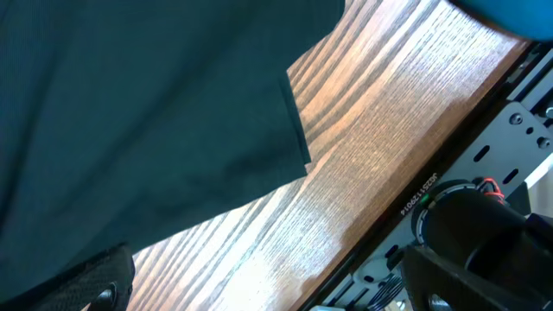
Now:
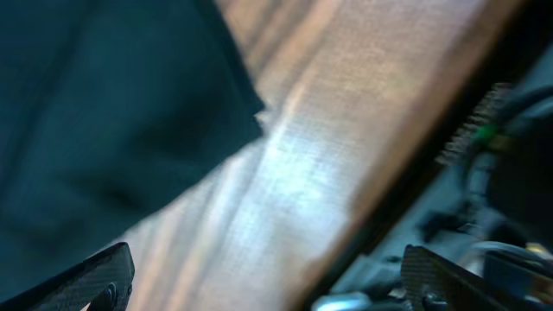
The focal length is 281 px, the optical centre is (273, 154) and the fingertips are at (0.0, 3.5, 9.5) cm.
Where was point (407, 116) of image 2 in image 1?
[386, 183]
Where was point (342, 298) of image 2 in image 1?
[330, 308]
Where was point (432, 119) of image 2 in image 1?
[401, 187]
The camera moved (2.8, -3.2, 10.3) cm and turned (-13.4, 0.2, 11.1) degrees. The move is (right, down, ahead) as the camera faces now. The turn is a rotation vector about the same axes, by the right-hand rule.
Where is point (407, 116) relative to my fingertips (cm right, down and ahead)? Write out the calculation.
Match in image 1: (386, 183)
Lens distortion: small
With the camera's turn undone = (386, 183) rotated by (13.4, -0.2, -11.1) degrees = (383, 95)
Parallax in x = 383 - 407 = -24 px
Pixels from centre = 383 - 273 = 110 px
Depth = (focal length * move right - pixels from centre * move ahead) / parallax = (281 * 2.8 - 110 * 10.3) / (-24) = (786.8 - 1133) / (-24) = -346.2 / (-24) = 14.4 cm
Right of the camera = (x - centre x) * depth / focal length = (407 - 273) * 14.4 / 281 = 6.9 cm
Down from the camera = (y - centre y) * depth / focal length = (116 - 154) * 14.4 / 281 = -1.9 cm
Offset = (right, down, depth) - fingertips = (6.9, -1.9, 14.4) - (0.0, 3.5, 9.5) = (6.9, -5.4, 4.9) cm
If I closed now, would that point be between the fingertips? no
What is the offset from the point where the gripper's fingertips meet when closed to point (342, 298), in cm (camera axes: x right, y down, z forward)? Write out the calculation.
Match in image 1: (330, 308)
Lens distortion: small
With the camera's turn undone = (330, 308) rotated by (13.4, -0.2, -11.1) degrees = (344, 219)
Parallax in y = 219 - 298 = -79 px
Pixels from centre = 219 - 154 = 65 px
Depth = (focal length * move down - pixels from centre * move ahead) / parallax = (281 * (-3.2) - 65 * 10.3) / (-79) = (-899.2 - 669.5) / (-79) = -1568.7 / (-79) = 19.9 cm
Right of the camera = (x - centre x) * depth / focal length = (342 - 273) * 19.9 / 281 = 4.9 cm
Down from the camera = (y - centre y) * depth / focal length = (298 - 154) * 19.9 / 281 = 10.2 cm
Offset = (right, down, depth) - fingertips = (4.9, 10.2, 19.9) - (0.0, 3.5, 9.5) = (4.9, 6.7, 10.4) cm
If I closed now, would that point be between the fingertips? no
